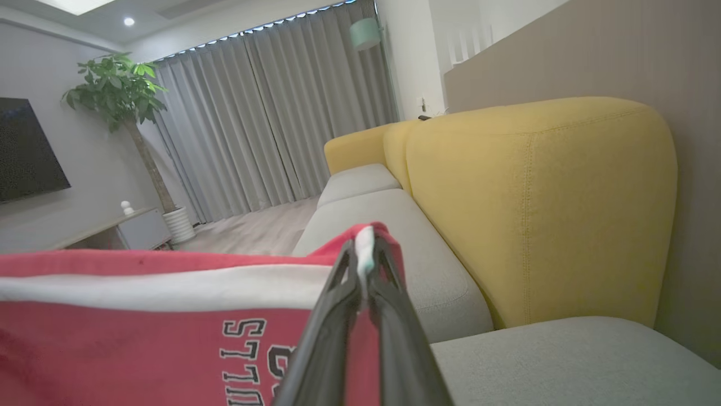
So how far away from us is the point at 75,172 in this picture? In metres, please. -> 2.26 m.
What's the distance from my viewpoint to the green plant at 115,84? In metres, please. -> 2.44 m.
By how much does the camera's distance to the point at 353,206 exceed its distance to the point at 173,326? In metres, please. -> 1.23 m.
How much further away from here is the point at 423,201 than the point at 573,126? In metres, please. -> 0.79 m.
Okay, the point at 188,131 versus the point at 572,282: which one's closer to the camera? -> The point at 572,282.
